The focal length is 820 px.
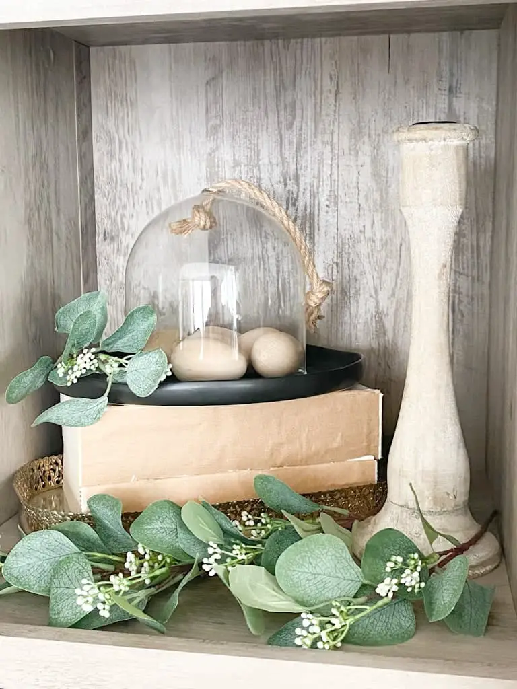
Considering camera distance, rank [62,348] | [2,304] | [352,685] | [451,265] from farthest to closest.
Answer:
[62,348], [2,304], [451,265], [352,685]

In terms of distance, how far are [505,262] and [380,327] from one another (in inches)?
9.8

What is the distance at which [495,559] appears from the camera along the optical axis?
694mm

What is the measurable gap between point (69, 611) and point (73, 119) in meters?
0.61

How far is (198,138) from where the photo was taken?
3.30ft

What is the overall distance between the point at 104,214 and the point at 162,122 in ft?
0.44

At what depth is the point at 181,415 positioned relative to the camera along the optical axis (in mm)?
728

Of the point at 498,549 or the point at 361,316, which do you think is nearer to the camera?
the point at 498,549

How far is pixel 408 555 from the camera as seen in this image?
58 centimetres

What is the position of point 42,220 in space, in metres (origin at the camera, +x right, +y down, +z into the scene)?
(-0.23, -0.13, 0.89)

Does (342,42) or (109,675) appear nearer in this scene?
(109,675)

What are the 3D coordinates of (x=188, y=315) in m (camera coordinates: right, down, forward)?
(-0.07, -0.03, 0.80)

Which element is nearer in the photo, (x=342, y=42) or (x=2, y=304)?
(x=2, y=304)

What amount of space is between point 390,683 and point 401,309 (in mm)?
556

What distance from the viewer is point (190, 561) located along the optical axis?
63 centimetres

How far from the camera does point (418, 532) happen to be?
681 mm

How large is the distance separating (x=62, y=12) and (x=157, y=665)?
45 cm

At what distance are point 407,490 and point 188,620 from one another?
21 cm

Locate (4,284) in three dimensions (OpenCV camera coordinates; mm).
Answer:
(-246, -58, 792)

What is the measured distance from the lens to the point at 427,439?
68cm

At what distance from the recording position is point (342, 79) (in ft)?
3.19

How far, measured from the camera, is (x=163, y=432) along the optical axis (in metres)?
0.73

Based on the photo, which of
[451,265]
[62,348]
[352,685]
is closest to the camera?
[352,685]
